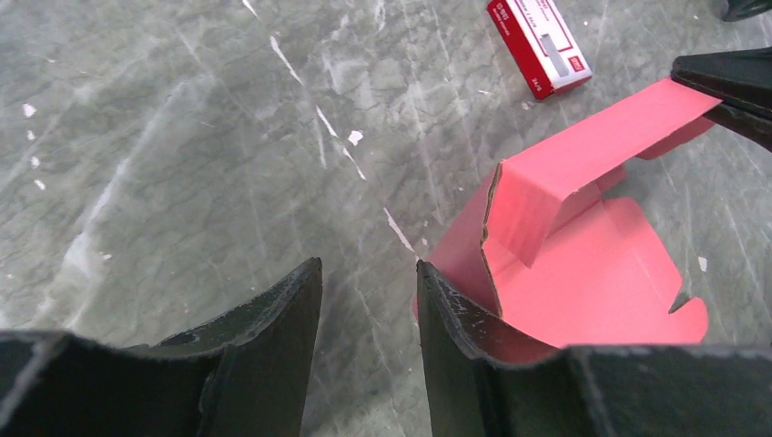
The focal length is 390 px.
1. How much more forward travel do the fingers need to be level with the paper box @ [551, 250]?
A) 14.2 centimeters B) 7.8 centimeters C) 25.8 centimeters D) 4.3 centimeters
D) 4.3 centimeters
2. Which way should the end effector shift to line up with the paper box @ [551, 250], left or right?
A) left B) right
B) right
